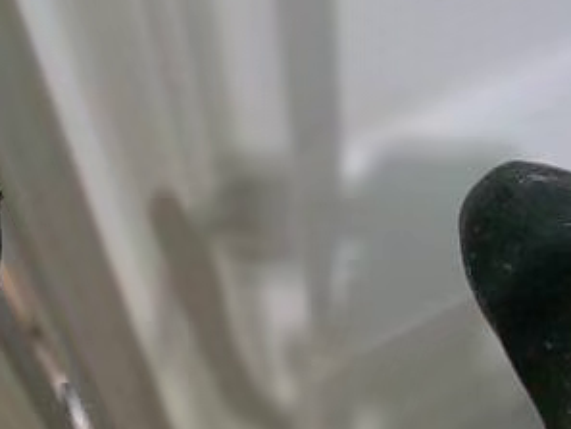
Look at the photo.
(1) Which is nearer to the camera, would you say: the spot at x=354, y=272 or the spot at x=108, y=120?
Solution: spot at x=108, y=120
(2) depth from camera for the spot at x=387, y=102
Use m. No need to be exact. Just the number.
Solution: 0.26
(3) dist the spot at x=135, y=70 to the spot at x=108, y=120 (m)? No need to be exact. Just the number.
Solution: 0.02
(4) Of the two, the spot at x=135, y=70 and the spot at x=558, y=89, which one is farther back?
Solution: spot at x=558, y=89
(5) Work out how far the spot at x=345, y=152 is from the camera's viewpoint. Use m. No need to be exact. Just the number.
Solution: 0.26
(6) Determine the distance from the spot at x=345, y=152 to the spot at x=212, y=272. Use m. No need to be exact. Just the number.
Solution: 0.06
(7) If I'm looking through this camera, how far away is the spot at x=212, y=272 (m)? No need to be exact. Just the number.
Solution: 0.25
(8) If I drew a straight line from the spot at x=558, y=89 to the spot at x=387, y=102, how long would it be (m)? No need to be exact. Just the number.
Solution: 0.07
